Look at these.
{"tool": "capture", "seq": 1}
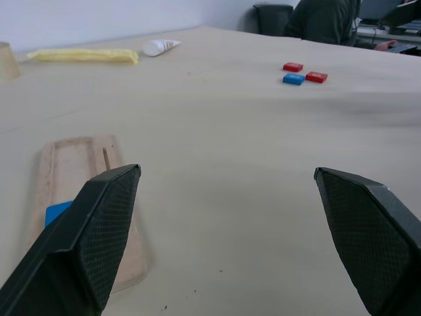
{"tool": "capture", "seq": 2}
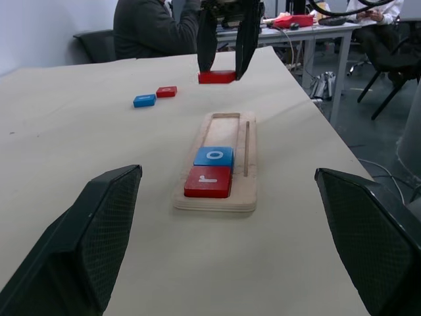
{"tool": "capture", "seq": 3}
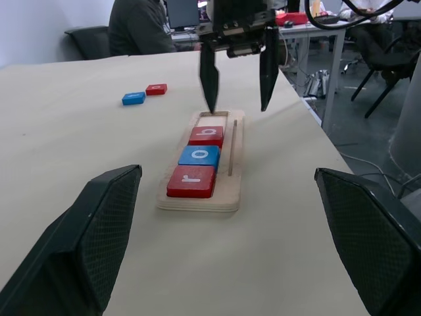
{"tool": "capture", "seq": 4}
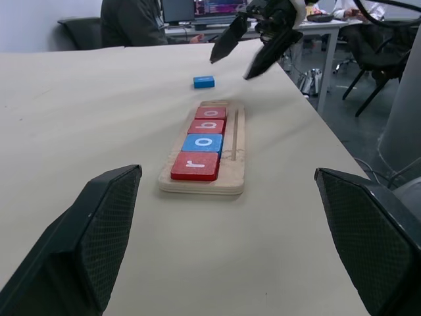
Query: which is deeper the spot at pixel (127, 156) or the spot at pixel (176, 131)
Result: The spot at pixel (176, 131)
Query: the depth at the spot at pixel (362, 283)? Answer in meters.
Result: 0.072 m
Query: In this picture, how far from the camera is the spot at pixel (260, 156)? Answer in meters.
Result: 0.214 m
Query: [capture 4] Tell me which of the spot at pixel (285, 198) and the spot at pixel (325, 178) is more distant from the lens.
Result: The spot at pixel (285, 198)
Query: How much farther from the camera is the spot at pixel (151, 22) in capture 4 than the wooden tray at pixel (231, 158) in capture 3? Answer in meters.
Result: 0.708 m
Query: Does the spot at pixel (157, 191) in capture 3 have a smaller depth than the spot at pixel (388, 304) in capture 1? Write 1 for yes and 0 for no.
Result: 0
